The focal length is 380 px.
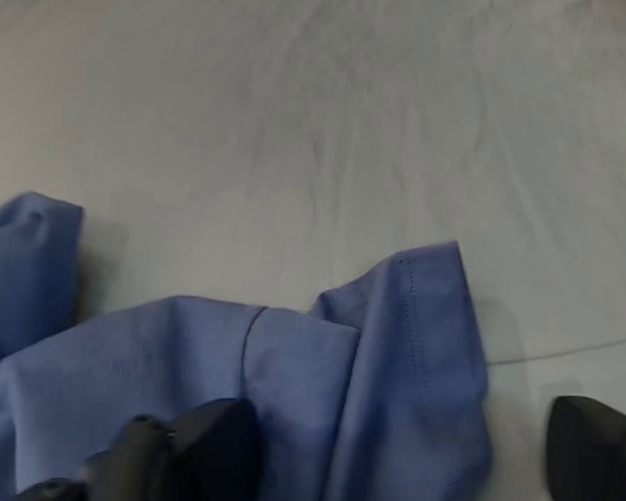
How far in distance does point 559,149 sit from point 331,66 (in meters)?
0.147

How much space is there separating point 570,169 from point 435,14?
18.5 centimetres

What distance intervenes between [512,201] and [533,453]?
105 mm

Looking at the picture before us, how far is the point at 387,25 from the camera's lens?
0.248m

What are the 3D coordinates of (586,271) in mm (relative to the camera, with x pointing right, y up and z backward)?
(108, -10, -125)

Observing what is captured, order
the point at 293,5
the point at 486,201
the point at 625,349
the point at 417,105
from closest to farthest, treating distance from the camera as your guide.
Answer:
the point at 625,349 → the point at 486,201 → the point at 417,105 → the point at 293,5

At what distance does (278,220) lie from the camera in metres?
0.163

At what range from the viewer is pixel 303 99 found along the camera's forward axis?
207mm

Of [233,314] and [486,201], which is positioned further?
[486,201]

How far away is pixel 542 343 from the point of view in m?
0.115

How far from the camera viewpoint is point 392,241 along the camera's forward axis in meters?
0.148

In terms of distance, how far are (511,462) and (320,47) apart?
0.258 meters

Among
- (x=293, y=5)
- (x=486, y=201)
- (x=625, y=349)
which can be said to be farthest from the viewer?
(x=293, y=5)

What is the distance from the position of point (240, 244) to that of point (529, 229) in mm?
121

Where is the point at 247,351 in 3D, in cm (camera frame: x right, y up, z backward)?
(-2.2, -3.3, -12.2)

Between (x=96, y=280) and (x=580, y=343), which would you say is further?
(x=96, y=280)

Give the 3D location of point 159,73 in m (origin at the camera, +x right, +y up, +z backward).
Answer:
(-0.121, 0.126, -0.254)

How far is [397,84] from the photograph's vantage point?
20.4 centimetres

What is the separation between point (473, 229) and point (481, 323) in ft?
0.136

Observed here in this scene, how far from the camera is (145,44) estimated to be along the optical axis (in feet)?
0.955

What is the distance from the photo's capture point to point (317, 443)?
10.3 centimetres

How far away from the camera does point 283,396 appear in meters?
0.112

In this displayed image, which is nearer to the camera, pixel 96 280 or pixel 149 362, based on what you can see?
pixel 149 362
